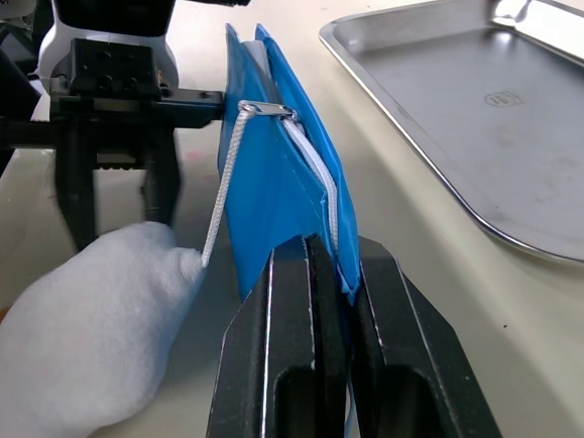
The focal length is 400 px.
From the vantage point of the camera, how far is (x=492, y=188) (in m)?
0.201

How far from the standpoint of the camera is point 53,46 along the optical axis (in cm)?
16.2

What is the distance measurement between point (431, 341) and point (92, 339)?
0.300ft

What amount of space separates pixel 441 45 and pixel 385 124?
0.148m

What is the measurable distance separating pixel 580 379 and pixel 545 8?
0.337m

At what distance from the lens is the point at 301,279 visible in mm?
71

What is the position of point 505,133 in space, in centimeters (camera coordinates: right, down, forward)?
(12.9, -5.2, 24.0)

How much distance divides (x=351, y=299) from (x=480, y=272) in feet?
0.383

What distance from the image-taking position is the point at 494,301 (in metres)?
0.154

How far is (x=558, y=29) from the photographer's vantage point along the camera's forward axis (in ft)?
1.081

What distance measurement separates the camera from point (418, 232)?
18.3 cm

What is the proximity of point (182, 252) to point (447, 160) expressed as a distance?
15.2 cm

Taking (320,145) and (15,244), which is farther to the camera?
(15,244)

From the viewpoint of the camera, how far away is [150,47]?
17.8 centimetres

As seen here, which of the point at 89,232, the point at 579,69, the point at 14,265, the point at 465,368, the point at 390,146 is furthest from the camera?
the point at 579,69

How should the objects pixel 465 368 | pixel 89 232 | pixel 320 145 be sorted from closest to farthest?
pixel 465 368, pixel 320 145, pixel 89 232

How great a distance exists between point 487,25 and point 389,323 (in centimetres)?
40.2

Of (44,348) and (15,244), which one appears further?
(15,244)

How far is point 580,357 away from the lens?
13.6cm

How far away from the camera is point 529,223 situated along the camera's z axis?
0.181 metres

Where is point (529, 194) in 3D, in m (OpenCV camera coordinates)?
(0.118, -0.012, 0.196)

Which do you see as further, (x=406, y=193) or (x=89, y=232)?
(x=406, y=193)

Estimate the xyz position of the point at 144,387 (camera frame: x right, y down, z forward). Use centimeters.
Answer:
(-4.2, 4.8, 11.0)
